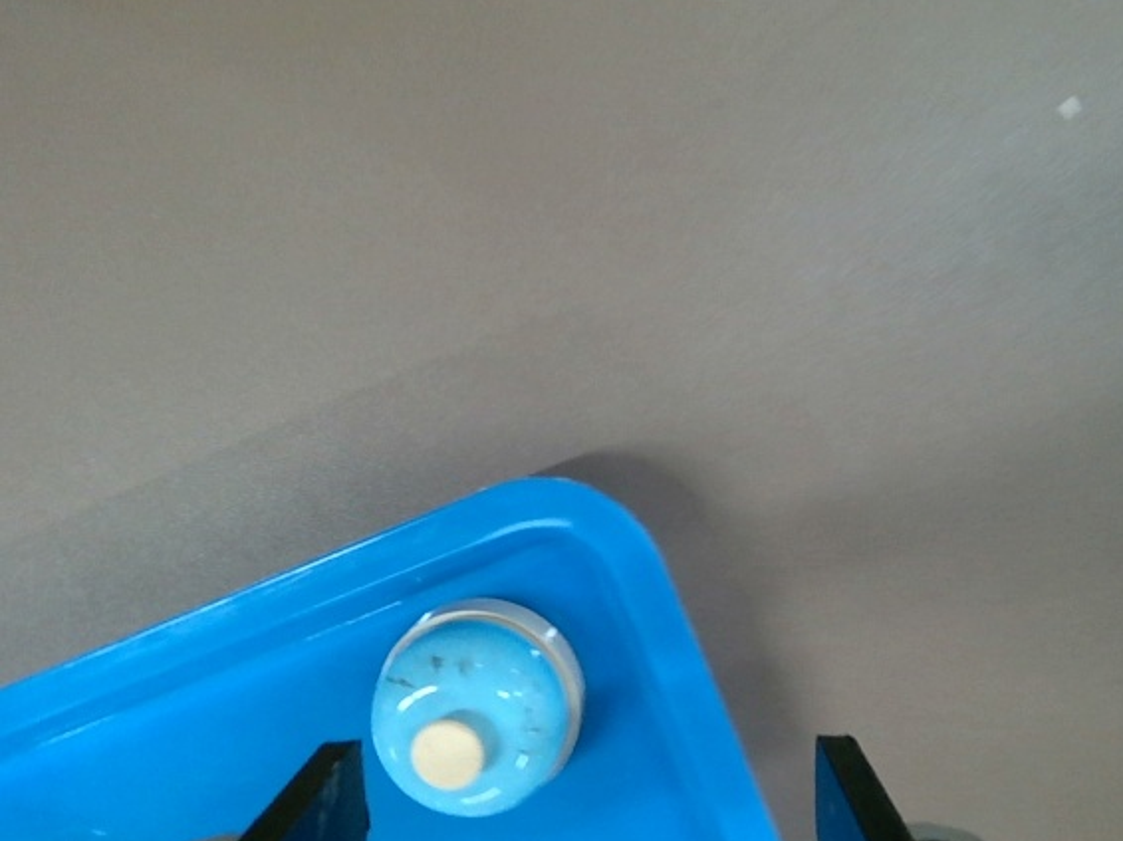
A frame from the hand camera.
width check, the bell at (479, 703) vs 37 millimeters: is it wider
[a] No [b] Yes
[b] Yes
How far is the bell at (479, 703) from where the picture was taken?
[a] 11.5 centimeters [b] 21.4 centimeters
[b] 21.4 centimeters
